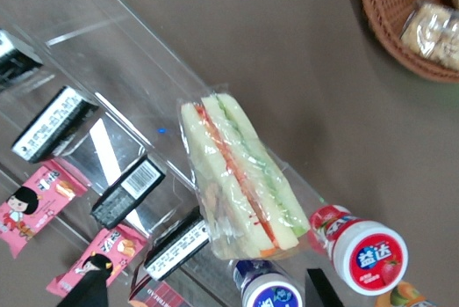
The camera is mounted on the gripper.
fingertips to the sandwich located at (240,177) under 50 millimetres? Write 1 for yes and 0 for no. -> 0
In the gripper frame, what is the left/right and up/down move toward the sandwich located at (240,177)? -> 16 millimetres right, 27 millimetres up
